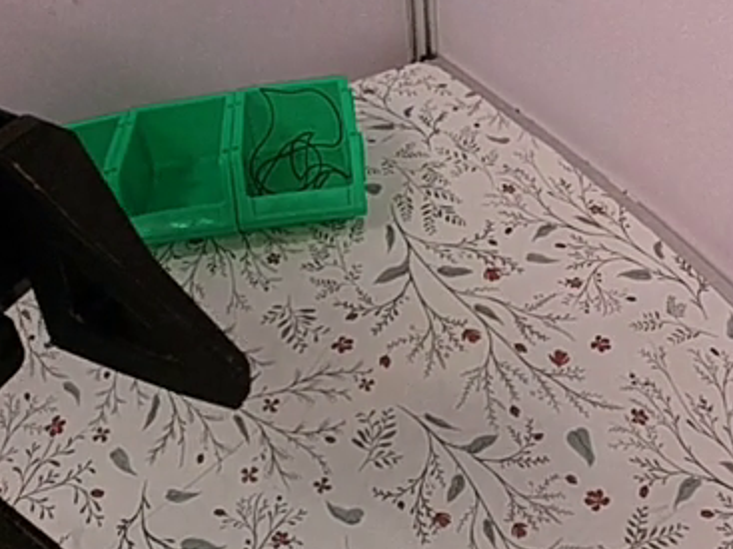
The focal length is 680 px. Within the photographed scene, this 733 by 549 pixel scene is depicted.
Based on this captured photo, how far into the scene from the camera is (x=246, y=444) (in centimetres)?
49.1

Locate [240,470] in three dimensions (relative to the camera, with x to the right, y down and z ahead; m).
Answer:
(-0.091, 0.142, 0.474)

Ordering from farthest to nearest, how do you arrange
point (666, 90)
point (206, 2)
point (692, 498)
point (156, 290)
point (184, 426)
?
point (206, 2) > point (666, 90) > point (184, 426) > point (692, 498) > point (156, 290)

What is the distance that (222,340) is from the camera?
0.457 feet

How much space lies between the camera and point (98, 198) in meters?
0.145

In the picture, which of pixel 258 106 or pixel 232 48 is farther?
pixel 232 48

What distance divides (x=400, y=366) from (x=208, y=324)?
40.4cm

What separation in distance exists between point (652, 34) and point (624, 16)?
0.038 m

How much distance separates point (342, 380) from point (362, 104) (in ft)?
1.373

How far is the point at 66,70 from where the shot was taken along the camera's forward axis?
2.432 feet

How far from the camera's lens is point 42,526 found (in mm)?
446

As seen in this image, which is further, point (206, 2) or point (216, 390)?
point (206, 2)

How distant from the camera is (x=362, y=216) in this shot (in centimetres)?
66.9

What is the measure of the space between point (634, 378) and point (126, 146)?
526mm

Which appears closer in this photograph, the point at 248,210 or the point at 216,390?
the point at 216,390

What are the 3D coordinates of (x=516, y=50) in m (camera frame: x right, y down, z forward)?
(0.181, -0.270, 0.780)

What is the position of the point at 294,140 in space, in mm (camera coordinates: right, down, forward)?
(-74, -141, 706)

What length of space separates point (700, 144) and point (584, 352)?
0.756 ft

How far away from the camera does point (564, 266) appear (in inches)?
23.70

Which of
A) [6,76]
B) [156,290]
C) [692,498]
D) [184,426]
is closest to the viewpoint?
[156,290]

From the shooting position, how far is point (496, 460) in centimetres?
46.7

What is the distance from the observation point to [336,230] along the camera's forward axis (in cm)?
65.7

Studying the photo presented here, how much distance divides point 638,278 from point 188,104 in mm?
492
